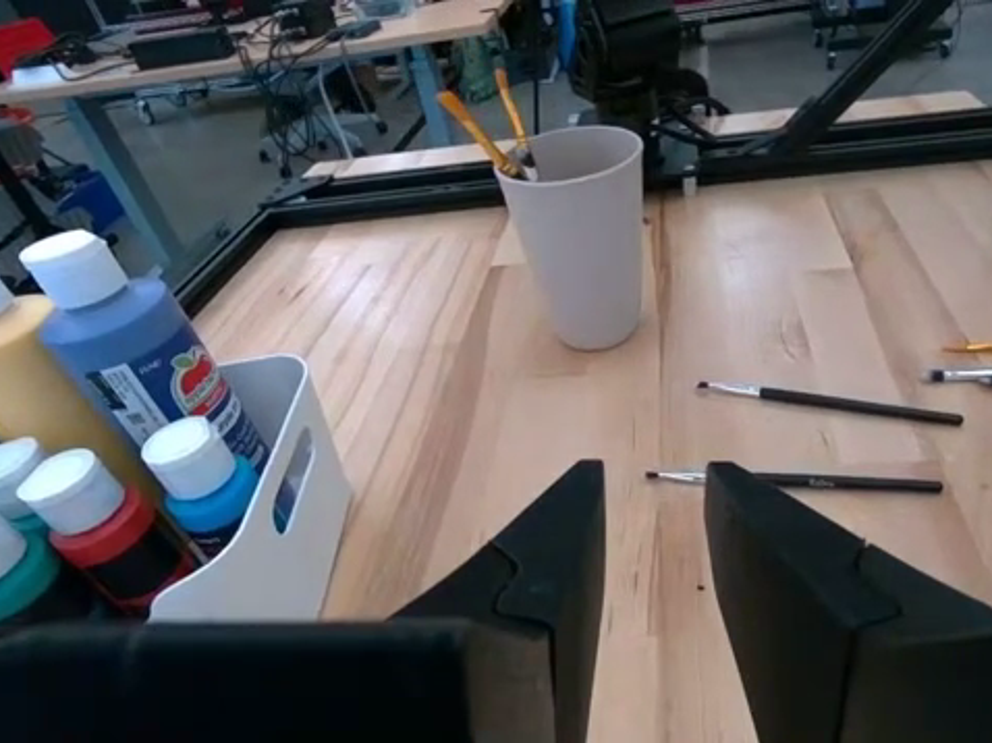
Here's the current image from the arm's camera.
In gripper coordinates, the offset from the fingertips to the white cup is 1 inch left, 0 inches up and 11 inches forward.
